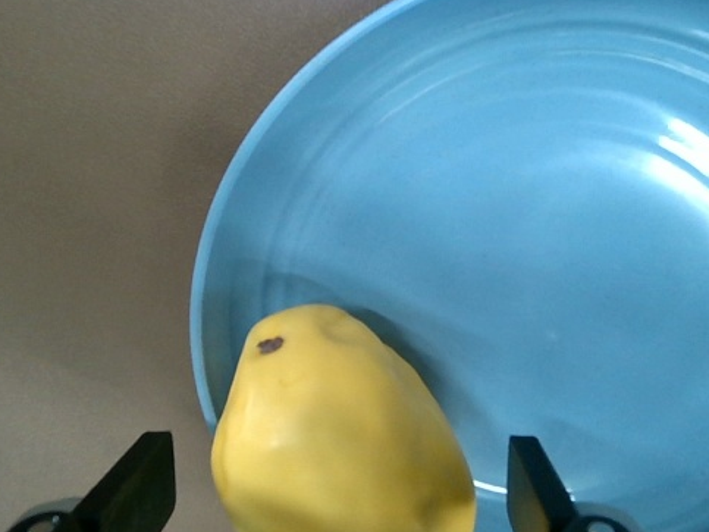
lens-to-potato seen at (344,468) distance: 4.9 inches
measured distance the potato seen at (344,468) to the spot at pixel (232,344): 2.3 inches
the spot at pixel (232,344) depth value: 6.6 inches
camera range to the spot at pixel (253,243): 6.2 inches
